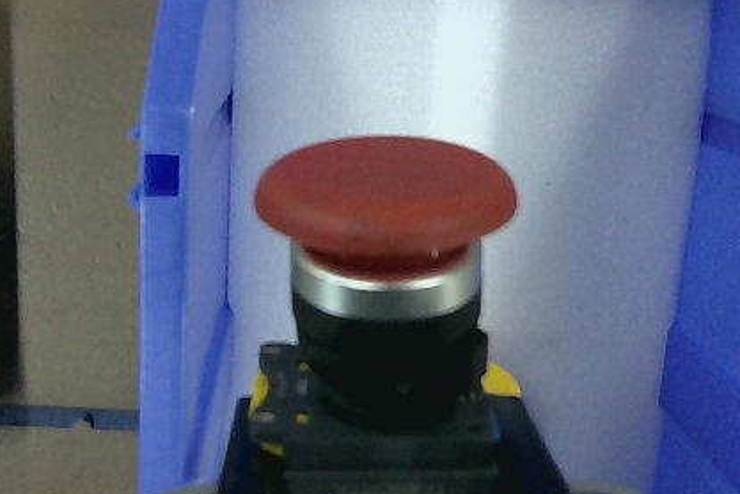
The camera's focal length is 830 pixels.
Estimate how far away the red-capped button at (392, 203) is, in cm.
13.8
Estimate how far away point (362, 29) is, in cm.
29.9
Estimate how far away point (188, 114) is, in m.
0.195
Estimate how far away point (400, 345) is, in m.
0.128
